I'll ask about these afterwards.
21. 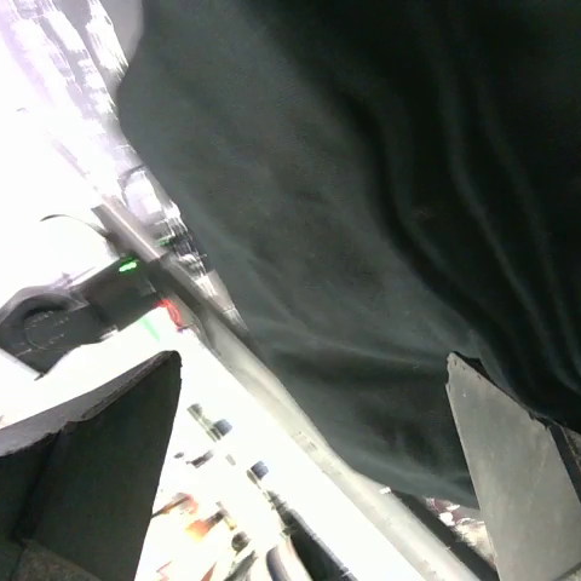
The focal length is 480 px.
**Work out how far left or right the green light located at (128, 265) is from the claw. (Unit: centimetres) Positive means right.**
-18.6

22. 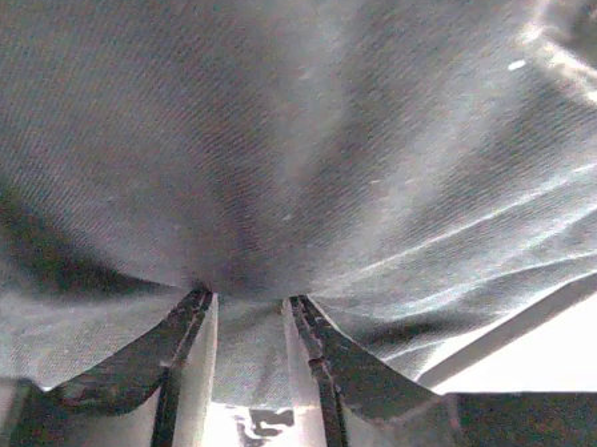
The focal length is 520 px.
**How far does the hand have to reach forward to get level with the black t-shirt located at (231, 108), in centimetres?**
0.7

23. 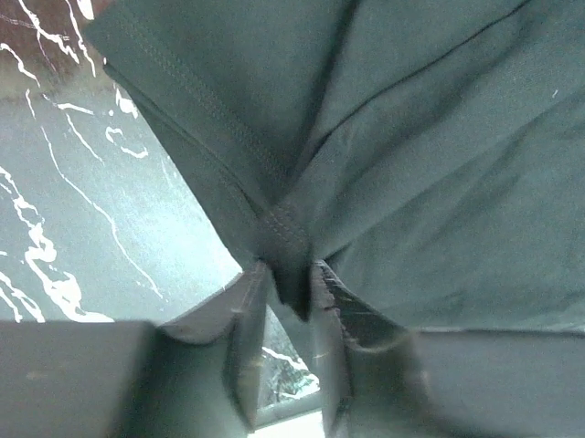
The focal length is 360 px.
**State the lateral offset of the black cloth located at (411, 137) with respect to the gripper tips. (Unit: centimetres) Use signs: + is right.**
5.4

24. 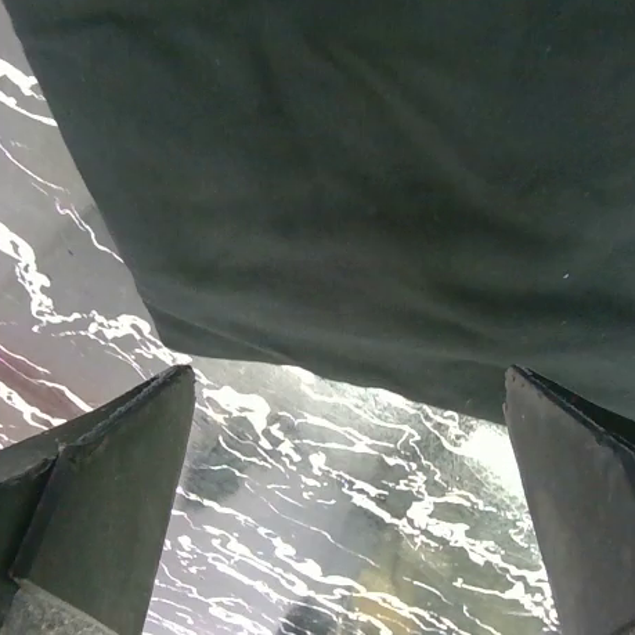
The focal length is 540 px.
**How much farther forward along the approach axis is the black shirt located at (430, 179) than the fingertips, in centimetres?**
4.3

